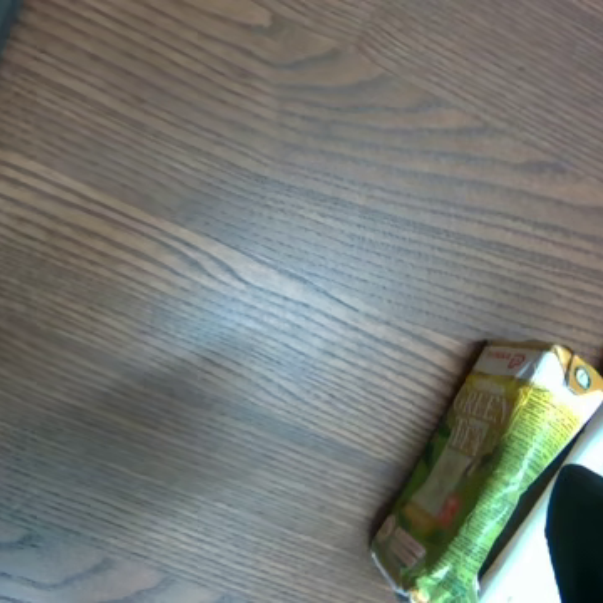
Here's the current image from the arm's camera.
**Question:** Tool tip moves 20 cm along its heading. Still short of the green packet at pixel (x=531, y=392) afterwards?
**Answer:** No.

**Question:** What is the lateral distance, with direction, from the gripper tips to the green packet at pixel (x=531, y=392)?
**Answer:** Right: 12.5 cm.

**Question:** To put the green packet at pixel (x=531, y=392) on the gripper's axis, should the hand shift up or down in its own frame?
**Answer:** Down.

